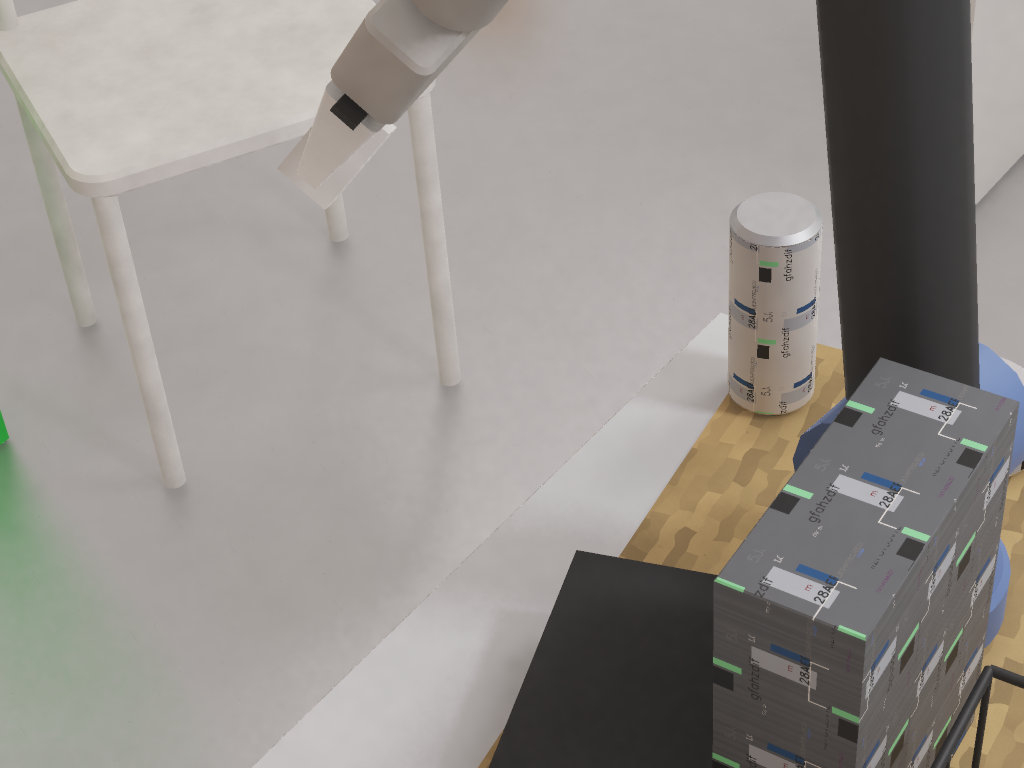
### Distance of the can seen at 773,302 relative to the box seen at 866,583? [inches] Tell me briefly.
That's roughly 14.4 inches.

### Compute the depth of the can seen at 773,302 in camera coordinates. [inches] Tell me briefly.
Approximately 42.1 inches.

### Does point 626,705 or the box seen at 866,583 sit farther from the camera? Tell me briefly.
Looks like point 626,705.

